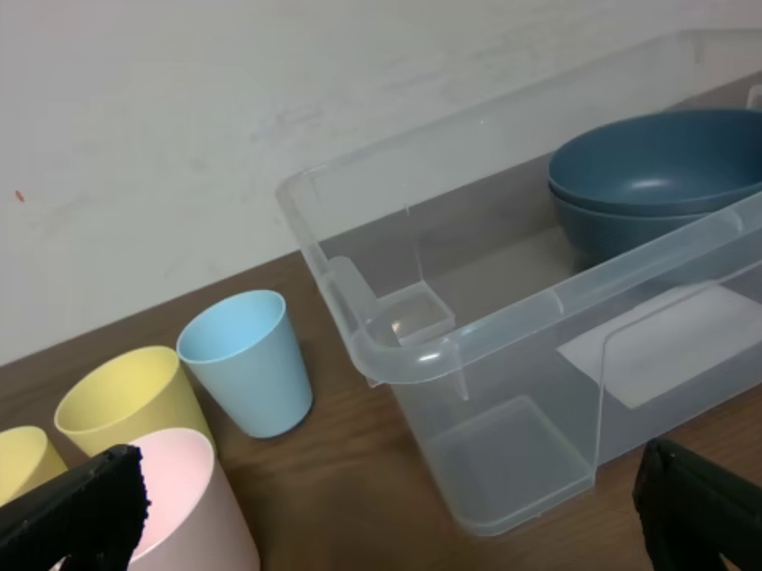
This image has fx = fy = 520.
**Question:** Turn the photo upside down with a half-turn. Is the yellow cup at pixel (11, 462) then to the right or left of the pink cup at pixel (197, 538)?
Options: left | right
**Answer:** right

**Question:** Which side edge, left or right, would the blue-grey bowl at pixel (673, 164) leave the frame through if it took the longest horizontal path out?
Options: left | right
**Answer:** left

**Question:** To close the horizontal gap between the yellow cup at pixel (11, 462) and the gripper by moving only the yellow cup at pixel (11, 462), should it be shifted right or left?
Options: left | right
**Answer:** right

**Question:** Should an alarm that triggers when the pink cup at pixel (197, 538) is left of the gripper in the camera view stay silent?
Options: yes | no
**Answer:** no

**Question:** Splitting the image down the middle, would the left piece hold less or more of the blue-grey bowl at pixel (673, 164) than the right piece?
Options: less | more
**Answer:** less

